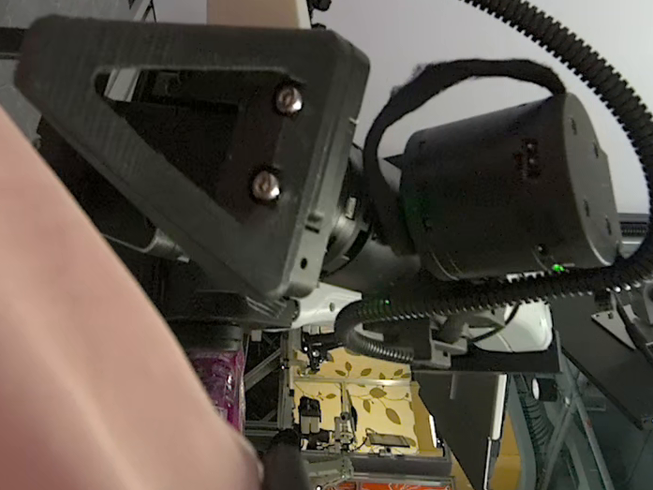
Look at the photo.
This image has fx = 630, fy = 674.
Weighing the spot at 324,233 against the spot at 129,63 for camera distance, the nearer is the spot at 129,63.
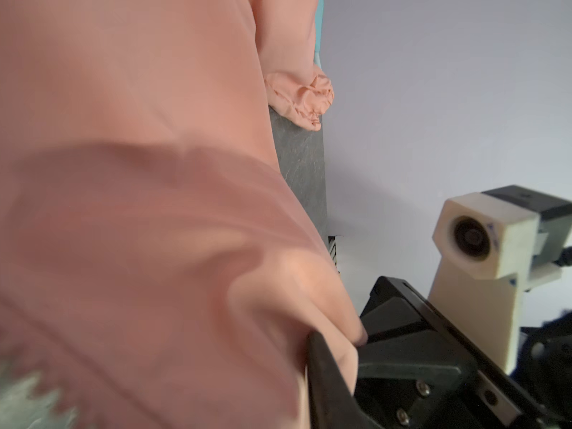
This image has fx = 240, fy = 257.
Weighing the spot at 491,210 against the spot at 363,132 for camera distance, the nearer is the spot at 491,210.
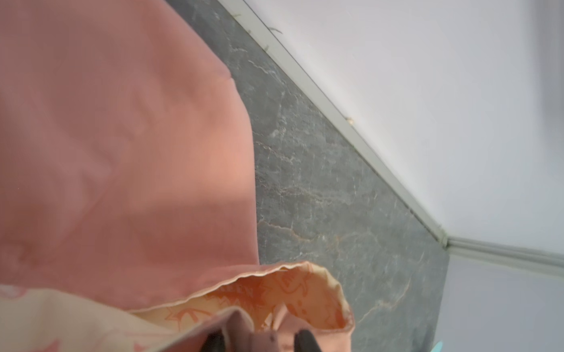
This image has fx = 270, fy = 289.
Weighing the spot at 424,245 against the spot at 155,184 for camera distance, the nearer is the spot at 155,184.
